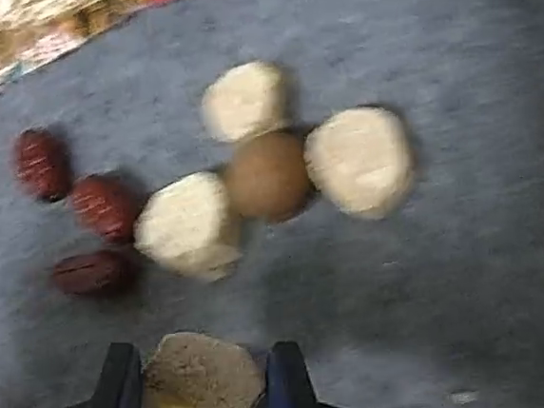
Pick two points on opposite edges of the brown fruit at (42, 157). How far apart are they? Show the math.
True size: about 2.7 cm
Edges: (42, 129), (42, 200)
Apparent size = 200 - 129 = 71 px
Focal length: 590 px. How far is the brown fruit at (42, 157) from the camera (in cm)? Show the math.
Distance from the camera = focal length * true size / apparent size = 590 * 2.7 / 71 = 22.4 cm
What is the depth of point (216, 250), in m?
0.17
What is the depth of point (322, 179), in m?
0.15
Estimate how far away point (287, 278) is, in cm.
16.3
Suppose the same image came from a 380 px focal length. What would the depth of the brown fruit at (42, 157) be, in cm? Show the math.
Distance from the camera = focal length * true size / apparent size = 380 * 2.7 / 71 = 14.5 cm
